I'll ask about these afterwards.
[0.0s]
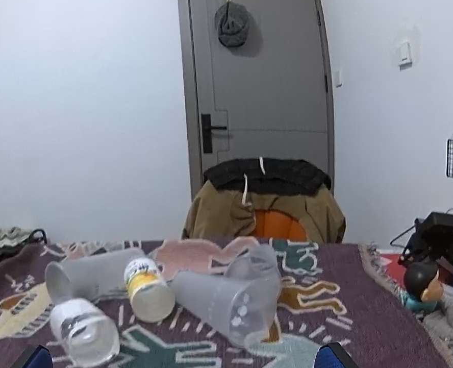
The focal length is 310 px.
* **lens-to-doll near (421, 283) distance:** 1.2 ft.
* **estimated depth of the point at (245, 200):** 4.0 ft.
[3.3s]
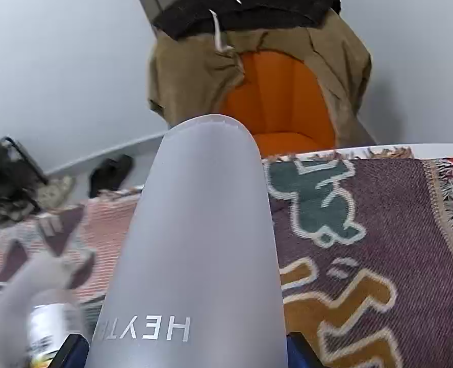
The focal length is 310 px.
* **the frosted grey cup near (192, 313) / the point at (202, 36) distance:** 2.7 ft.
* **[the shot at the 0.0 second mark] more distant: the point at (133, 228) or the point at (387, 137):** The point at (133, 228).
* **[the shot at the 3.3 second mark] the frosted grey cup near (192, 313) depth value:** 0.3 ft.
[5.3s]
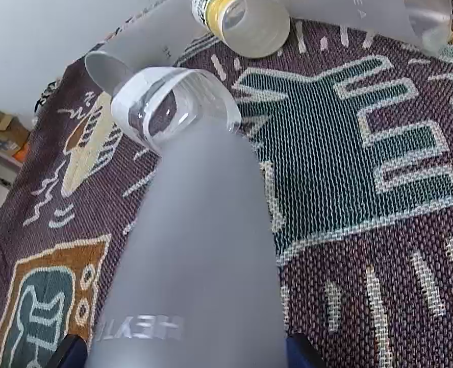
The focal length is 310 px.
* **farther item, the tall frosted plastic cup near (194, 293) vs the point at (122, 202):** The point at (122, 202).
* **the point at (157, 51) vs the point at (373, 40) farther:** The point at (157, 51).
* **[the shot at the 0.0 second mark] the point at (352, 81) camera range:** 5.0 ft.
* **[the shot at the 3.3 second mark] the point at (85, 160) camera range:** 5.9 ft.
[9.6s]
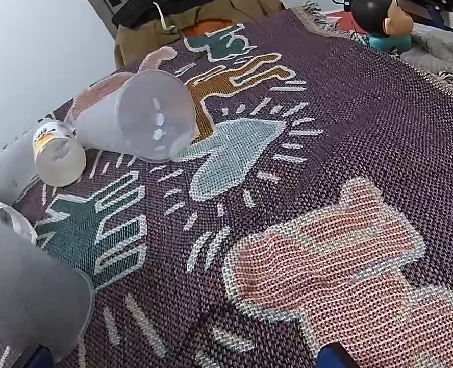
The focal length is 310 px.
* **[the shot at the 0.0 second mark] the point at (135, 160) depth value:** 6.1 ft.
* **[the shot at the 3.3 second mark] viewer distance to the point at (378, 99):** 4.1 ft.
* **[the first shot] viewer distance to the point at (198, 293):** 1.3 ft.
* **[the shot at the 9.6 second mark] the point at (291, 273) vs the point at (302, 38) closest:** The point at (291, 273).
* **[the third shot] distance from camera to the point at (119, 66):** 1.0 ft.
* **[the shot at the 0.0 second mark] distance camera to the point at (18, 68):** 5.6 ft.
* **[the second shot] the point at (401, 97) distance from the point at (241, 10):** 2.2 ft.
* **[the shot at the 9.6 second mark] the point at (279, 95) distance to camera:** 1.0 ft.
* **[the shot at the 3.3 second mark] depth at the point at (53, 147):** 5.6 ft.
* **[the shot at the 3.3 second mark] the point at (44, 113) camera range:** 5.0 ft.
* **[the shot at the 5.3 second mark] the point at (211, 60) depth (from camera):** 1.0 ft.
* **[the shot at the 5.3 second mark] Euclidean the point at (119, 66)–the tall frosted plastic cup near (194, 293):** 0.9 ft.
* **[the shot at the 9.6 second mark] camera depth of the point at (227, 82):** 1.3 ft.
